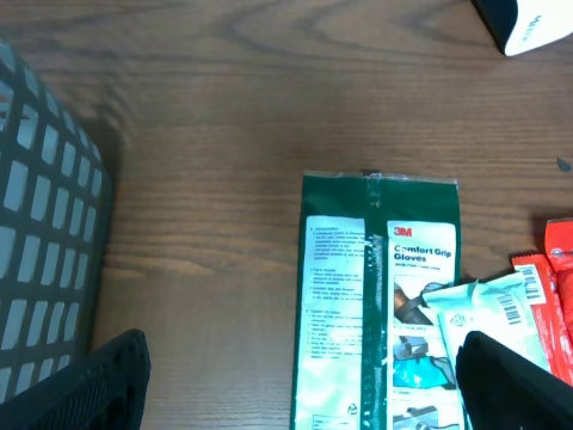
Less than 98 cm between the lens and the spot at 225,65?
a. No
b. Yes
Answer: b. Yes
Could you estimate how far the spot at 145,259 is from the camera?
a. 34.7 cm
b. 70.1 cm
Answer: a. 34.7 cm
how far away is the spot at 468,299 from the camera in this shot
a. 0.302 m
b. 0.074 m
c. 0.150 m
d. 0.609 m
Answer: a. 0.302 m
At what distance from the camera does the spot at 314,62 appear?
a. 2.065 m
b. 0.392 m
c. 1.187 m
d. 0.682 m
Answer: b. 0.392 m
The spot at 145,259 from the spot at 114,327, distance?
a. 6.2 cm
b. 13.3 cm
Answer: a. 6.2 cm
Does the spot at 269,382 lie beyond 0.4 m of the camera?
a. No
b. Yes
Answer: a. No
